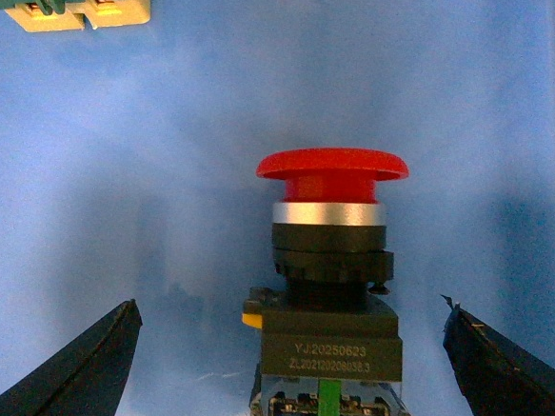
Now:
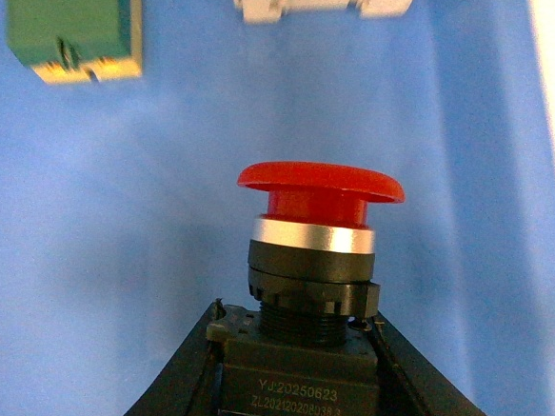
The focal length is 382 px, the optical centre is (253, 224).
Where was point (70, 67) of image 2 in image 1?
[51, 7]
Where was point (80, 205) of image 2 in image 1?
[76, 189]
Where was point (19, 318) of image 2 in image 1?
[9, 326]
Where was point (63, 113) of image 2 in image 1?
[52, 72]
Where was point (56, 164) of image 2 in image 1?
[46, 137]
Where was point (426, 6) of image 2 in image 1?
out of view
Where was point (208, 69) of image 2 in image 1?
[235, 11]
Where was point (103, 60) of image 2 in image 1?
[97, 0]
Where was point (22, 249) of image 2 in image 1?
[9, 244]
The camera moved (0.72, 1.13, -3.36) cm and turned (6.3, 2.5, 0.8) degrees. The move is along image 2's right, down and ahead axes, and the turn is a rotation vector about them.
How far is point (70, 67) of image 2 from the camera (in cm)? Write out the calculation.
Same point in image 1: (51, 7)
Lens distortion: small
With the camera's turn undone = (51, 7) rotated by (-6.3, -2.5, -0.8) degrees = (38, 58)
Shift in x = 38 - 70 = -32 px
Pixels from centre = 38 - 253 = -215 px
Depth = (focal length * move right - pixels from centre * move ahead) / shift = (382 * 0.72 - (-215) * (-3.36)) / (-32) = (275.04 - 722.4) / (-32) = -447.36 / (-32) = 14.0 cm
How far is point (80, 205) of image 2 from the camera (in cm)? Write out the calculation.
Same point in image 1: (76, 189)
Lens distortion: small
With the camera's turn undone = (76, 189) rotated by (-6.3, -2.5, -0.8) degrees = (56, 233)
Shift in y = 233 - 205 = 28 px
Pixels from centre = 233 - 224 = 9 px
Depth = (focal length * move down - pixels from centre * move ahead) / shift = (382 * 1.13 - 9 * (-3.36)) / 28 = (431.66 - (-30.24)) / 28 = 461.9 / 28 = 16.5 cm
